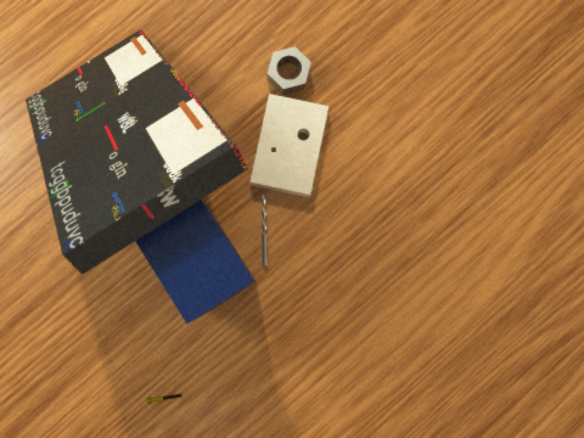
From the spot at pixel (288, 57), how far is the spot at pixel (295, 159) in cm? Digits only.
8.6
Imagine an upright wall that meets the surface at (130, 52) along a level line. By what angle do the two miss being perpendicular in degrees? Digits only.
43
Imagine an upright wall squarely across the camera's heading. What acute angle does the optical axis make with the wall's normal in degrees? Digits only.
83
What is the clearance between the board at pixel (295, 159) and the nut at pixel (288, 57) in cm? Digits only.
0.5
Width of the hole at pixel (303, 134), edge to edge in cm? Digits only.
1.0
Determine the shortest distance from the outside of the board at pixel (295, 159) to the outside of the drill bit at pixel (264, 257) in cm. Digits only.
0.6
